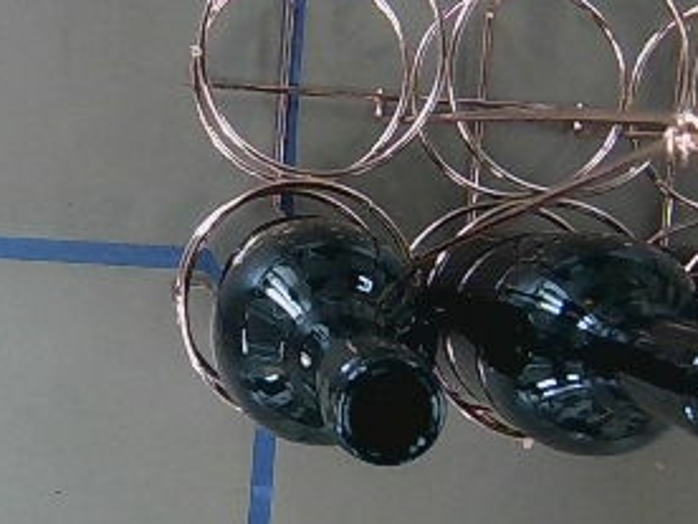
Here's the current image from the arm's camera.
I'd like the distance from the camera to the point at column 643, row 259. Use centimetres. 37.7 centimetres
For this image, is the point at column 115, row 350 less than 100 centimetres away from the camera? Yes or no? yes
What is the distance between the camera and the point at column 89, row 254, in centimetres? 51.0 centimetres
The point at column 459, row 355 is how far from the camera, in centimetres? 48.5 centimetres
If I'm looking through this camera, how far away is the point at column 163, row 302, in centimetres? 51.7 centimetres
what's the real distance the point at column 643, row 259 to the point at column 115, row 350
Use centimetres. 23.9 centimetres
